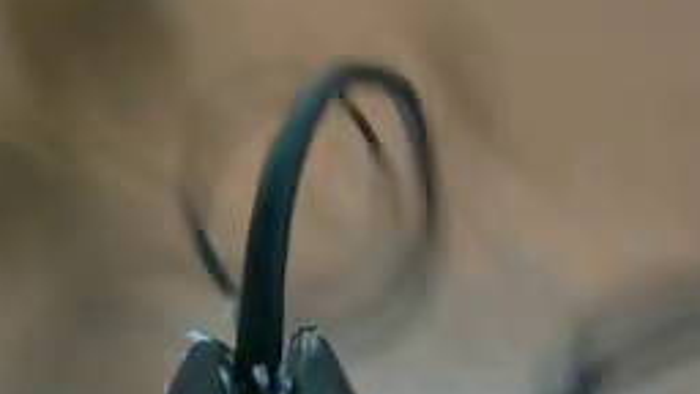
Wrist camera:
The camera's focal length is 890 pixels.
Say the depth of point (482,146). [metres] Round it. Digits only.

0.38

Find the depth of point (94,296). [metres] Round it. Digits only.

0.44

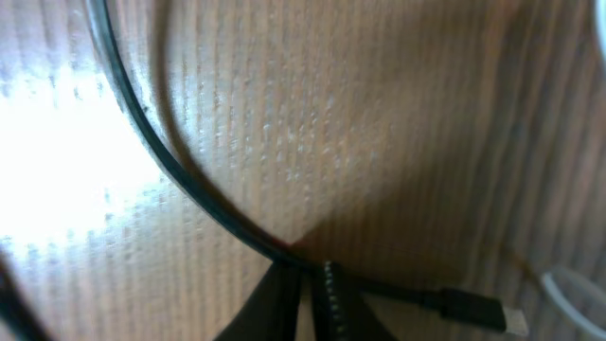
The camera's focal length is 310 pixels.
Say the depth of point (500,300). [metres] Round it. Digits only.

0.11

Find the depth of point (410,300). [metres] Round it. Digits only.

0.11

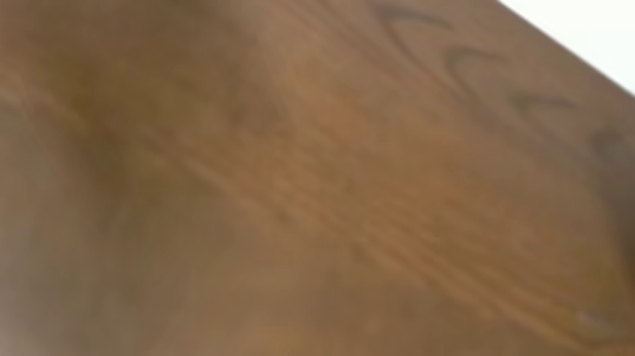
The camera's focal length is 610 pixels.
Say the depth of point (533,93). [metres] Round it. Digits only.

0.73

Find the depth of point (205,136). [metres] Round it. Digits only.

0.52

